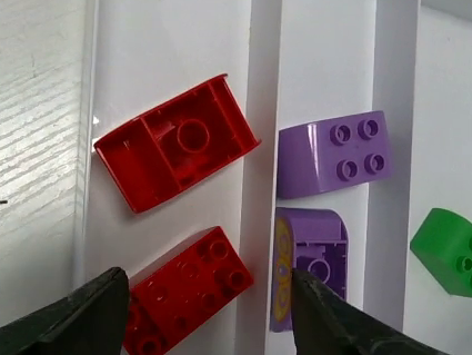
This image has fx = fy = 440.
Someone sharing the camera's viewpoint is told to glance toward the purple brick at (341, 153). With 12 o'clock straight ahead, should they glance nearer 3 o'clock or 9 o'clock?
A. 9 o'clock
B. 3 o'clock
B.
Once the picture is given a quarter turn to the right, is the green lego at (450, 247) positioned higher or lower than the purple brick at (341, 153)?
A. higher
B. lower
B.
Which side of the gripper, right or left, faces toward the green lego at (450, 247) in the camera image?
A. left
B. right
B.
